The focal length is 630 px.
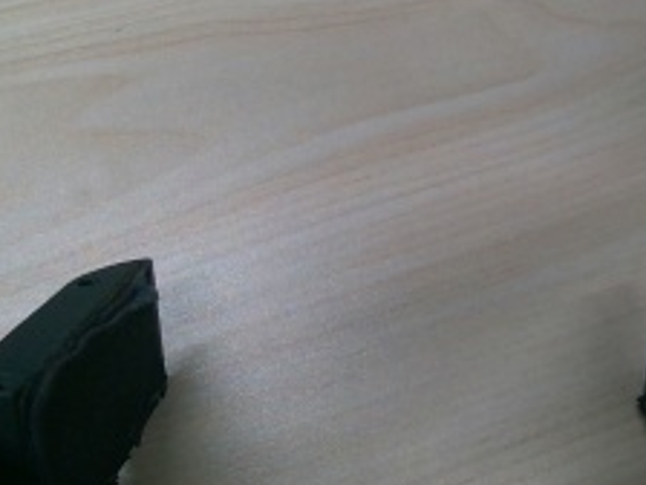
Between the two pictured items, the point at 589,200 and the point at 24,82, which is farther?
the point at 24,82

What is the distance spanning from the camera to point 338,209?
0.402 feet

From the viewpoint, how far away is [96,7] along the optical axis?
0.153 m

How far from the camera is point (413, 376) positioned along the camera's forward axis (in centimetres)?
10.5

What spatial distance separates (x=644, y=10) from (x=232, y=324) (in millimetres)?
121

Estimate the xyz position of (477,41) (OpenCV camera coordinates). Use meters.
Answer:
(0.035, -0.046, 0.143)

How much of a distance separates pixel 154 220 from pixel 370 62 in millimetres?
59

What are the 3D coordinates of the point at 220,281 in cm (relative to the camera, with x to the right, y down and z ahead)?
(-1.9, 0.7, 11.6)

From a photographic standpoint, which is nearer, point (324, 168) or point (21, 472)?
point (21, 472)

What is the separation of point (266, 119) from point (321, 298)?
0.043 metres

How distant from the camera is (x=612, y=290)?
0.365ft

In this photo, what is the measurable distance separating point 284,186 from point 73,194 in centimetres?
4.2

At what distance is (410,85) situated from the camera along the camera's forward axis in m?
0.138

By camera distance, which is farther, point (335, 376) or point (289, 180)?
point (289, 180)

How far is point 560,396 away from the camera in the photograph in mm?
102

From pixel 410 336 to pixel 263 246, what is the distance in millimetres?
32

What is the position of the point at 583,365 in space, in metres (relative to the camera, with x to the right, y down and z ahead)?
(0.045, 0.021, 0.105)

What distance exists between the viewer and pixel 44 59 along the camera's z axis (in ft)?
0.478

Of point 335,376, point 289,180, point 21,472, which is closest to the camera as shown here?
point 21,472

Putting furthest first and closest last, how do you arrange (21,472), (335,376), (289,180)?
(289,180)
(335,376)
(21,472)

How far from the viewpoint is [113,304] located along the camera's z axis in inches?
3.10

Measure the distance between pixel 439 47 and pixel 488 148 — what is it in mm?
30

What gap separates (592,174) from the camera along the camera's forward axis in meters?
0.124
